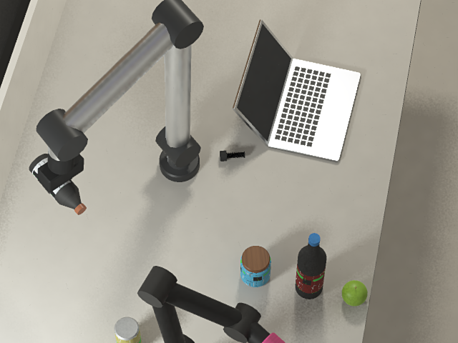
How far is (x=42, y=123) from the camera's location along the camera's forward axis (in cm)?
325.2

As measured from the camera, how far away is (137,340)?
3510mm

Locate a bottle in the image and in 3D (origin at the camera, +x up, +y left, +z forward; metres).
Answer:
(310, 269), at (-0.255, -0.214, 3.493)

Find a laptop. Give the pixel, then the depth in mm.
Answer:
(295, 100), 3955 mm

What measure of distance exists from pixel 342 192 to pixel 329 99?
307mm

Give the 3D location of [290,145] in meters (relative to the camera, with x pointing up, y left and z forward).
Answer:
(0.076, -0.180, 3.882)

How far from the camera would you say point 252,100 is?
3830mm

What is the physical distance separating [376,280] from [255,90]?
3.323 ft

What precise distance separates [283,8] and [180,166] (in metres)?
0.688

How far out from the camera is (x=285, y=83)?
398.4 centimetres

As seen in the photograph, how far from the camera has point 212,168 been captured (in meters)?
3.859

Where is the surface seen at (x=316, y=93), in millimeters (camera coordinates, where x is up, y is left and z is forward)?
(230, -260, 3966)

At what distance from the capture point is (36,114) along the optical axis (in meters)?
3.952

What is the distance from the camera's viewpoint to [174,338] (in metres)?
3.274

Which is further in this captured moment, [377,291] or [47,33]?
[377,291]

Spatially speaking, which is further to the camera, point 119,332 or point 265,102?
point 265,102

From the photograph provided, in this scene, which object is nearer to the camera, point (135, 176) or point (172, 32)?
point (172, 32)

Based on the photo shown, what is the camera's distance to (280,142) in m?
3.887

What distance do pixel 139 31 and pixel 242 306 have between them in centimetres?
121.1
